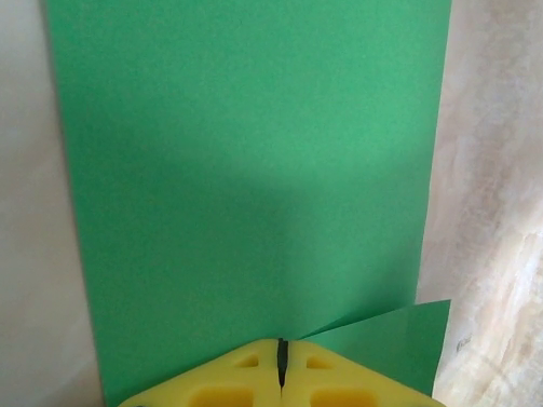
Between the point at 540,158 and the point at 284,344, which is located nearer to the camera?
the point at 284,344

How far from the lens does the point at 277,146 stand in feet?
0.27

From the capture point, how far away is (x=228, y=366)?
78mm

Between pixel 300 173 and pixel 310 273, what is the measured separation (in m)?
0.02

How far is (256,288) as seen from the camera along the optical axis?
0.284ft

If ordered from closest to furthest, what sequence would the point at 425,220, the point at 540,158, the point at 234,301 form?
the point at 234,301 < the point at 425,220 < the point at 540,158

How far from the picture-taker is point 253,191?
0.08 metres

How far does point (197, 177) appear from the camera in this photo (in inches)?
2.80

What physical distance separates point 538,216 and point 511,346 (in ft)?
0.26

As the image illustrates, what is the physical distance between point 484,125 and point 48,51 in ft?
0.44

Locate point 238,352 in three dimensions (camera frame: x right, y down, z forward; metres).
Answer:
(-0.007, 0.029, 0.083)

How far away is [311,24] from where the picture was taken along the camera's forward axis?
0.260 feet

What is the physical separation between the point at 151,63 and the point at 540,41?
0.516 feet

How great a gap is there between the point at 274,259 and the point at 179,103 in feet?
0.12

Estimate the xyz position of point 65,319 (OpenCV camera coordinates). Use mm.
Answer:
(-30, 17, 62)

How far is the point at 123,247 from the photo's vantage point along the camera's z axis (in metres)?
0.07

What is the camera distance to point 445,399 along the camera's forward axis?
0.596ft

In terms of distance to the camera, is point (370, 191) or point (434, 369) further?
point (434, 369)

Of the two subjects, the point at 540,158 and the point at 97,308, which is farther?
the point at 540,158

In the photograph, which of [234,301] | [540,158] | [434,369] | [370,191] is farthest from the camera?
[540,158]

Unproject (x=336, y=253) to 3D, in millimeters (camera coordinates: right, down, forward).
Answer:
(16, 12, 102)

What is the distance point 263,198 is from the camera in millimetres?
82

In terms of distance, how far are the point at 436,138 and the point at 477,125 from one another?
0.03m
